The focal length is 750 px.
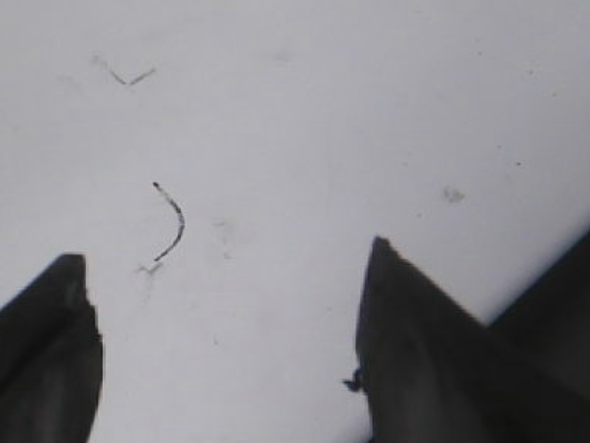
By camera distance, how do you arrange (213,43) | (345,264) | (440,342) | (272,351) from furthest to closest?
(213,43) → (345,264) → (272,351) → (440,342)

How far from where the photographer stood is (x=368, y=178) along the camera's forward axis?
38.7 centimetres

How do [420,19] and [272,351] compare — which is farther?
[420,19]

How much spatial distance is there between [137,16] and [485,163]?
20.8 cm

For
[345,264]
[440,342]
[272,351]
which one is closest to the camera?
[440,342]

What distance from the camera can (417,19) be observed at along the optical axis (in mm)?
437

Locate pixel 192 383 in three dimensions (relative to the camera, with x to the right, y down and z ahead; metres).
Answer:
(-0.045, 0.070, 0.332)

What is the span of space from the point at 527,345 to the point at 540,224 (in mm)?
62

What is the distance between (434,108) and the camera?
0.411 metres

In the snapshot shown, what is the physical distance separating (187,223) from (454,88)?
0.549 ft

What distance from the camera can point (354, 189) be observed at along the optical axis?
1.257 feet

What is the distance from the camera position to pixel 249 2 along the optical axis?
1.410ft

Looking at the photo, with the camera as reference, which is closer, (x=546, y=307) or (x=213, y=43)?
(x=546, y=307)

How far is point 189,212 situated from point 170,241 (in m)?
0.018

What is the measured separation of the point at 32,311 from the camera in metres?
0.097

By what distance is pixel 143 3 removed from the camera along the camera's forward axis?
42.1 cm

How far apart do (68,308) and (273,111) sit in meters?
0.306

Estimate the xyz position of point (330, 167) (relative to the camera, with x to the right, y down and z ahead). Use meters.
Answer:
(0.018, -0.028, 0.387)

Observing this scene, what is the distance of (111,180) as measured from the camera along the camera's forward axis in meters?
0.370

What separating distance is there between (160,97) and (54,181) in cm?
7.2

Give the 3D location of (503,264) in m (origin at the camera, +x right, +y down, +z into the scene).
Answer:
(0.099, 0.020, 0.374)

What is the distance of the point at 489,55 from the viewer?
1.412 ft

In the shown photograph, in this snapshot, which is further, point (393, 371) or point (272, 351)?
point (272, 351)
